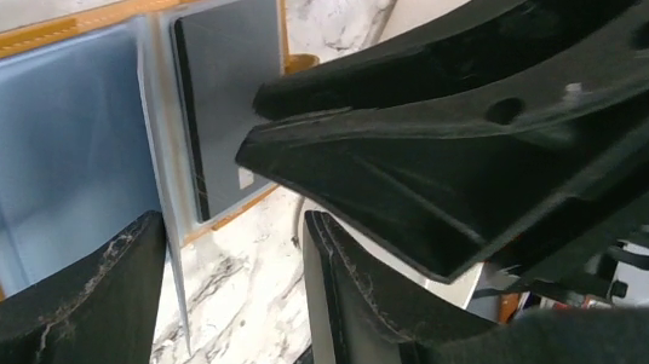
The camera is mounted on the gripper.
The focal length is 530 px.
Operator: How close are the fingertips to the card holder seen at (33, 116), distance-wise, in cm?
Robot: I estimate 6.5 cm.
